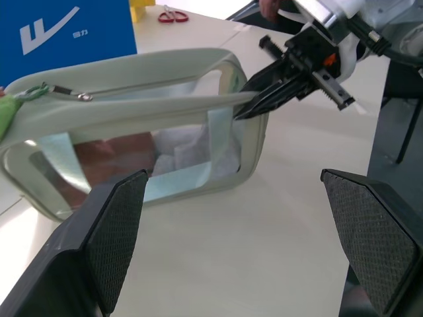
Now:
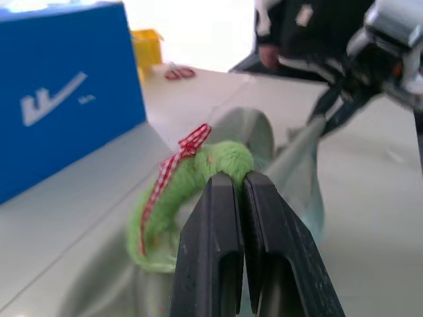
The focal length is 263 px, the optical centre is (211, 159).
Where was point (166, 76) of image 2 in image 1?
[159, 18]
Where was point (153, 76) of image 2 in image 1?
[145, 16]
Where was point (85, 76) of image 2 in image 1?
[78, 8]
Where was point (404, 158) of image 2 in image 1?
[368, 108]
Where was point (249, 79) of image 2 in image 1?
[241, 27]
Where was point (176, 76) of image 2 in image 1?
[169, 19]
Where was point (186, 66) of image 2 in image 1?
[181, 10]
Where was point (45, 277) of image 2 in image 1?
hidden
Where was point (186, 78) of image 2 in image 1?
[179, 22]
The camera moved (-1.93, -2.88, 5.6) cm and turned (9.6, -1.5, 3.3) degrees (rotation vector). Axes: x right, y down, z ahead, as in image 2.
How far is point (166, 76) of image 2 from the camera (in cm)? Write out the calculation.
In image 1: (159, 18)
Lens distortion: small
With the camera's turn undone = (159, 18) rotated by (-9.6, 1.5, -3.3) degrees = (163, 74)
Shift in x = 163 − 166 = -3 px, too small to triangulate
Depth by eye ≈ 77.2 cm
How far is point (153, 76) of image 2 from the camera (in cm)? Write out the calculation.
In image 1: (145, 16)
Lens distortion: small
With the camera's turn undone = (145, 16) rotated by (-9.6, 1.5, -3.3) degrees = (150, 73)
Shift in x = 150 − 153 = -3 px, too small to triangulate
Depth by eye ≈ 78.8 cm
